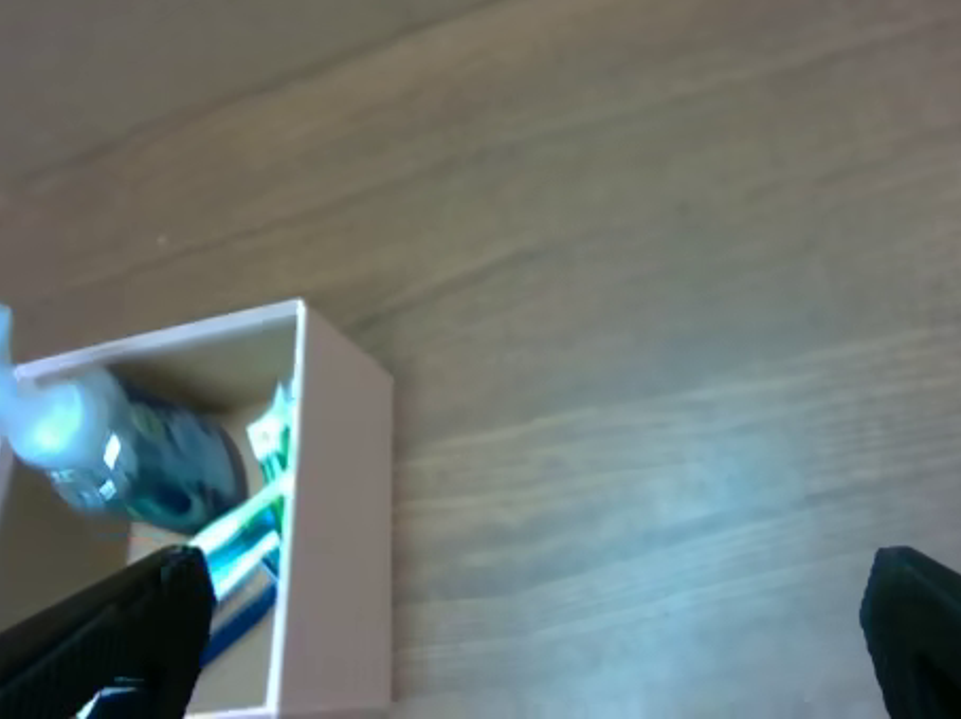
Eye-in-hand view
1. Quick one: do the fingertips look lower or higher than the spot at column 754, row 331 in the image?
Lower.
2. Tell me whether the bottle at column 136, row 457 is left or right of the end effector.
Left.
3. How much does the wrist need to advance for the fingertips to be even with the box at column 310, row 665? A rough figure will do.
13 cm.
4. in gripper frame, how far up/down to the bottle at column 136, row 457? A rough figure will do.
13 cm down.
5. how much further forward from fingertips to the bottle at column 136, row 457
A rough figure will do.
21 cm.
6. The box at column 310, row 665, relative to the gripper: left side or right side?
Left.
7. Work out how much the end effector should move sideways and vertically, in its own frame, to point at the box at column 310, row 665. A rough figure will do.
9 cm left, 17 cm down.
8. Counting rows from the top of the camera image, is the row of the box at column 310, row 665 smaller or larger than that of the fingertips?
Larger.
